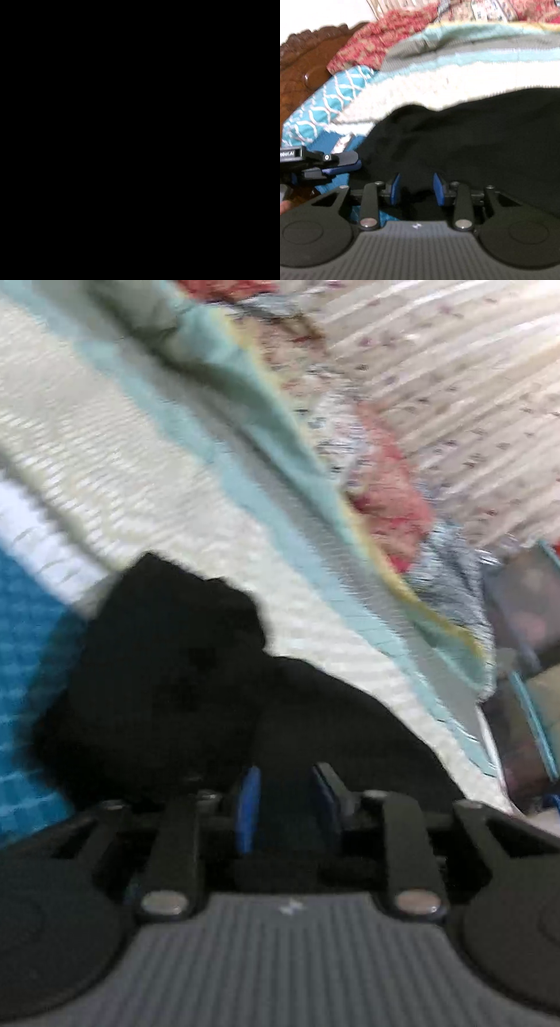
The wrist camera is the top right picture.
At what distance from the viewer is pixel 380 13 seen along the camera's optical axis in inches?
46.24

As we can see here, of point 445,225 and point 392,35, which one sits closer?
point 445,225

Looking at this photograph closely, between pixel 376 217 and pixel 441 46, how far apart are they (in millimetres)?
741

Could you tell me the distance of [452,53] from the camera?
1.761 feet

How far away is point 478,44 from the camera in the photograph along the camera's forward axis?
0.497 meters

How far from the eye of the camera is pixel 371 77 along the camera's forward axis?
2.654 feet

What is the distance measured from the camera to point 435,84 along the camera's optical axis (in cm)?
42.6

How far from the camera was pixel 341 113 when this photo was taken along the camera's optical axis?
26.12 inches

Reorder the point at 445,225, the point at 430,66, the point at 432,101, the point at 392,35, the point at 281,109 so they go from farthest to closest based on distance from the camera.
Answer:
the point at 392,35 → the point at 281,109 → the point at 430,66 → the point at 432,101 → the point at 445,225

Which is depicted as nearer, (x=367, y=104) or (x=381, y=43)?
(x=367, y=104)

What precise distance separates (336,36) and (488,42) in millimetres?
1052

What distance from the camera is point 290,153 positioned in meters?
0.149

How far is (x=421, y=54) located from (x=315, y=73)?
0.690 metres

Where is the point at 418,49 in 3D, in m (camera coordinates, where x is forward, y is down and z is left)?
(0.703, -0.444, 0.007)

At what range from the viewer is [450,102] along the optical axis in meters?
0.342

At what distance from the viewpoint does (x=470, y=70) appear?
1.319 ft

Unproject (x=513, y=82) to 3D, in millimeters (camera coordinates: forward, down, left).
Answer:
(293, -125, -206)

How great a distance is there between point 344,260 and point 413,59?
805mm

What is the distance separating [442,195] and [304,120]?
725 mm

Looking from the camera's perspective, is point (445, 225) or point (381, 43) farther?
point (381, 43)

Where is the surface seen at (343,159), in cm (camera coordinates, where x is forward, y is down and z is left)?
(22.0, 2.8, 11.4)

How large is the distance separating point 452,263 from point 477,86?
1.194 ft

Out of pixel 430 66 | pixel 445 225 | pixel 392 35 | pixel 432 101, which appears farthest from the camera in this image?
pixel 392 35
